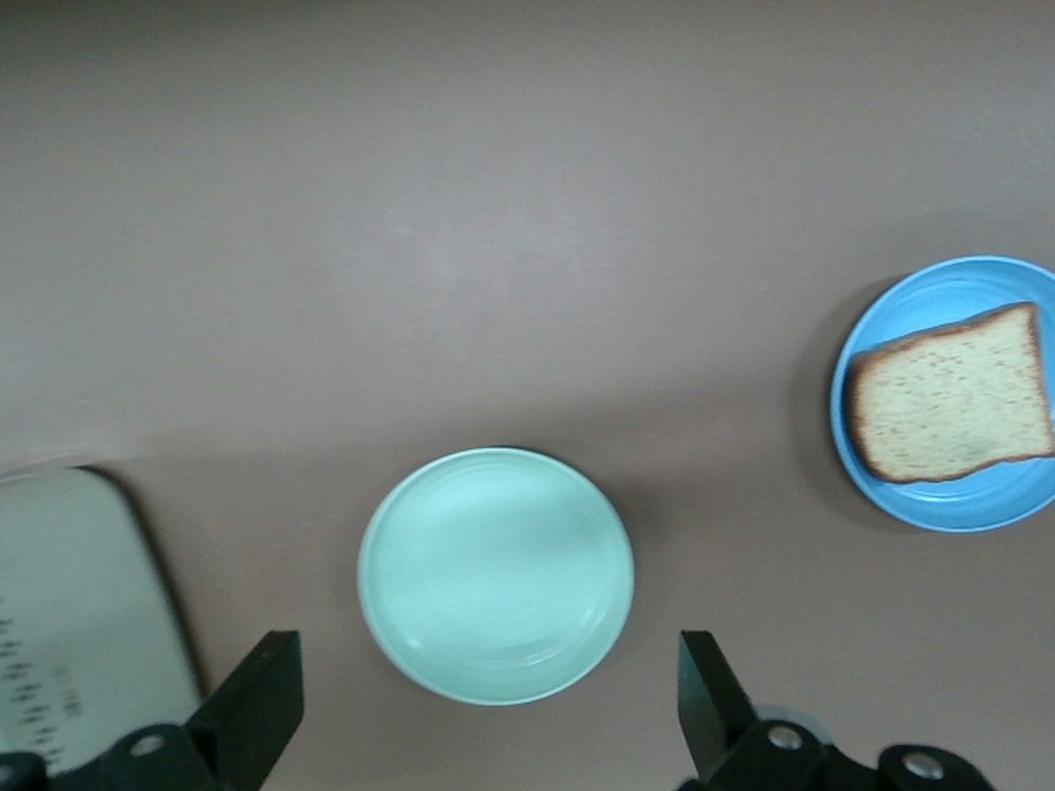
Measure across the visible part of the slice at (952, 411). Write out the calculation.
Actual size ≈ 10.7 cm
Edge pixels: (933, 330), (967, 473)
Apparent size = √((967 − 933)² + (473 − 330)²) = 147 px
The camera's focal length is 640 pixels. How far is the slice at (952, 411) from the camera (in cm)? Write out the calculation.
Depth = focal length × actual size ÷ apparent size = 640 × 10.7 ÷ 147 = 46.6 cm
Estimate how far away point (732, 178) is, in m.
0.450
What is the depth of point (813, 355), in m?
0.466
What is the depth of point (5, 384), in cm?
47.3
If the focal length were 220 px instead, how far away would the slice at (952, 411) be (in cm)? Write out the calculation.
Depth = focal length × actual size ÷ apparent size = 220 × 10.7 ÷ 147 = 16.0 cm
